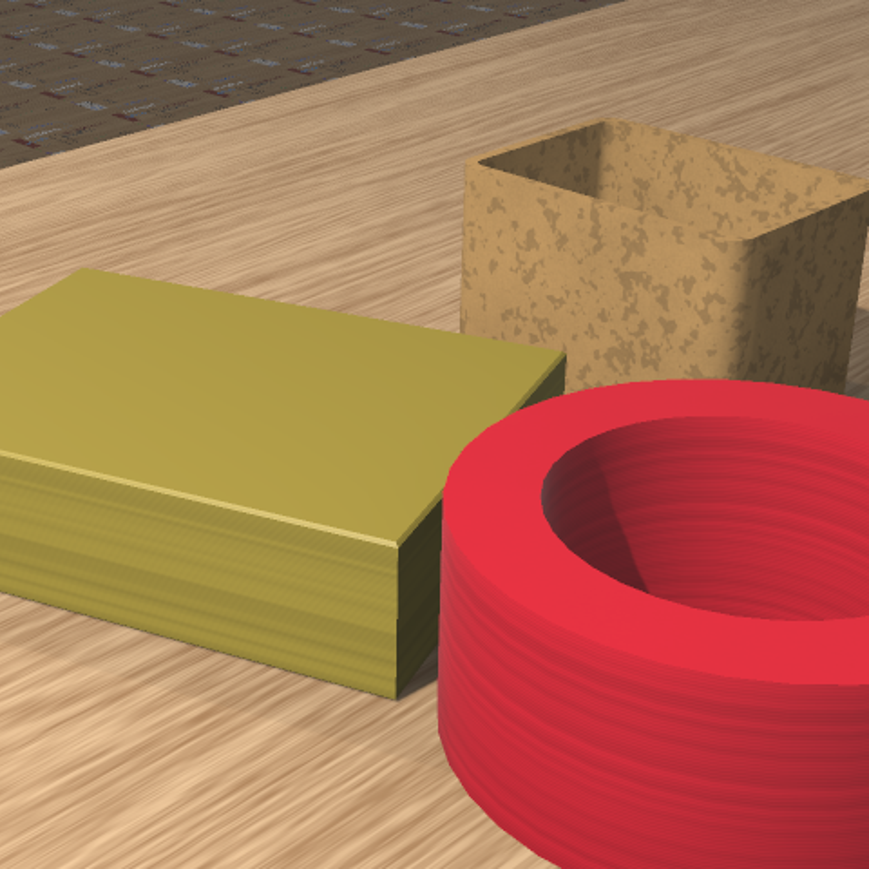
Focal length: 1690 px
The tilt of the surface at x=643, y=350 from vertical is 0°.
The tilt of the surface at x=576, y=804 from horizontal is 90°.
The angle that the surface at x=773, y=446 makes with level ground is 90°.
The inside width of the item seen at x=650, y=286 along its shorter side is 5.6 centimetres.
